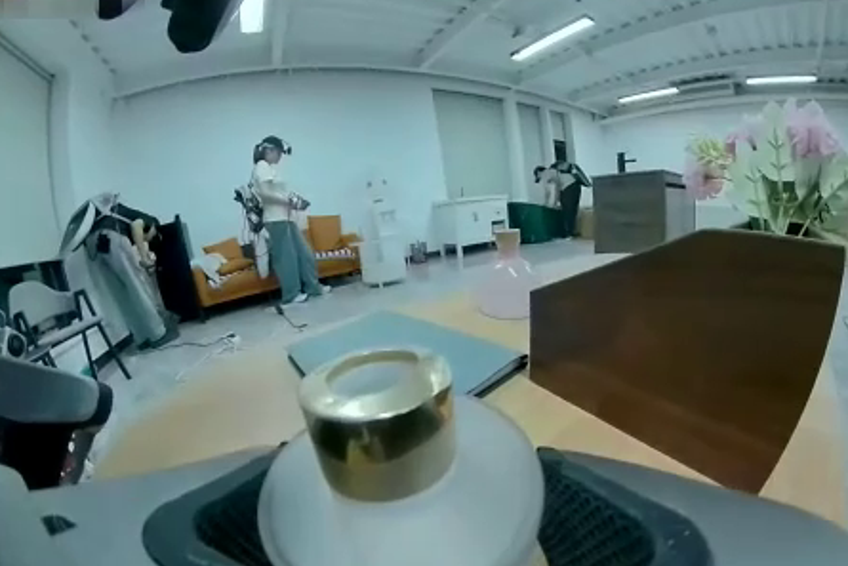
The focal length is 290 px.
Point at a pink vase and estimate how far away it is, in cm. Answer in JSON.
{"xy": [502, 294], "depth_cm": 32.5}
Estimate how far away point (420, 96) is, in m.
3.736
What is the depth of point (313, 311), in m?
2.277
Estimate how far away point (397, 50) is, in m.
3.145
